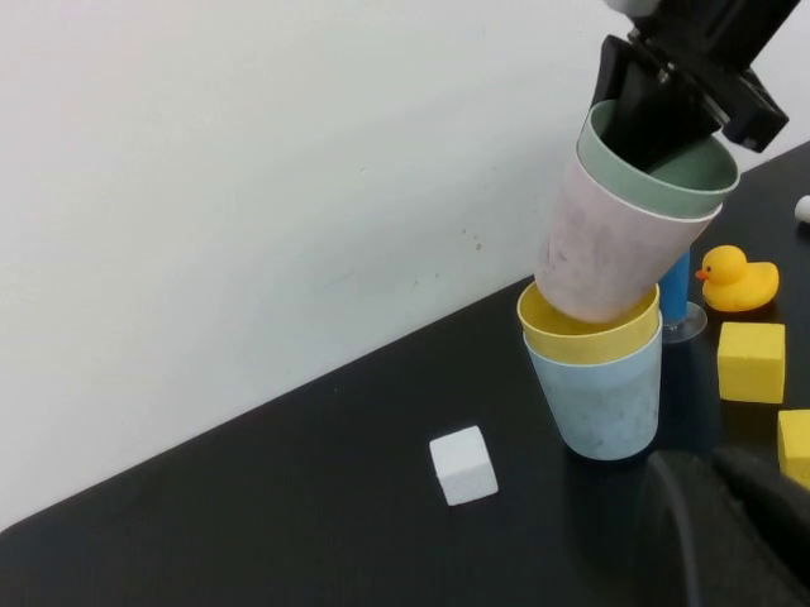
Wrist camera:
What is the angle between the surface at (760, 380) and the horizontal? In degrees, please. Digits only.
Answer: 84
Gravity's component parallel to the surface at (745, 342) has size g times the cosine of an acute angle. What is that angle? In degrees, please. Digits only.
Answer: 89
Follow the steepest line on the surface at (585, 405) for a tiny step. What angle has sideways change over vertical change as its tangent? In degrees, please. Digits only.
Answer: 9
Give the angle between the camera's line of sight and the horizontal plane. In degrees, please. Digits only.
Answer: 29
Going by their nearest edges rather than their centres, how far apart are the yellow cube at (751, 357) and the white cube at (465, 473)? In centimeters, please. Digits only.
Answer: 15
